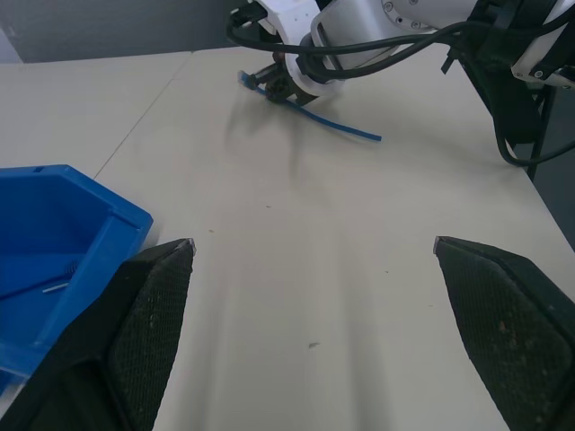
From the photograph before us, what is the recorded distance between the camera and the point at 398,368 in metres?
0.189

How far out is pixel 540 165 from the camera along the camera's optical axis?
1.046 ft

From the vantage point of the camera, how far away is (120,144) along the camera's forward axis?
1.326 feet

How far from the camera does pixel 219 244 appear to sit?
0.889 ft

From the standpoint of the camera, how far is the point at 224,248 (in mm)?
267

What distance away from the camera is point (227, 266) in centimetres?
25.4

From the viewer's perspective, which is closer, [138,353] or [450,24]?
[138,353]

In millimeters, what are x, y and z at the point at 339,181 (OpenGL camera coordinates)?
(42, 29, -305)

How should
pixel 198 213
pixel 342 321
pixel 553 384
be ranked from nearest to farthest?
pixel 553 384 < pixel 342 321 < pixel 198 213

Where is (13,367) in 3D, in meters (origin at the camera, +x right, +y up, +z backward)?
(-0.125, -0.069, -0.158)

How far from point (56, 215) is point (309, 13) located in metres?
0.246

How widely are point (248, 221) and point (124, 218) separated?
94 mm

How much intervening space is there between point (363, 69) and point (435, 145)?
0.368 ft

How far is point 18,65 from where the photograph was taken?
0.666 metres

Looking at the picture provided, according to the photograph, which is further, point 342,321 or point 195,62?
point 195,62

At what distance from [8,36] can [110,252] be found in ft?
2.629

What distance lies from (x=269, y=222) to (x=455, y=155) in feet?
0.574

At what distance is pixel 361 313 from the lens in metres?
0.214

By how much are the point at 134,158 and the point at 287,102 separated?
179 millimetres

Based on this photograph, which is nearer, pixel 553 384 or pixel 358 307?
pixel 553 384

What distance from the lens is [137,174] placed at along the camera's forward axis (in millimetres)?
354

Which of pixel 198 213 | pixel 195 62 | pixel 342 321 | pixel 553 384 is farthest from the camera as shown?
pixel 195 62

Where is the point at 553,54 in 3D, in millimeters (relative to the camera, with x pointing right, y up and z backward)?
(161, 99, -216)
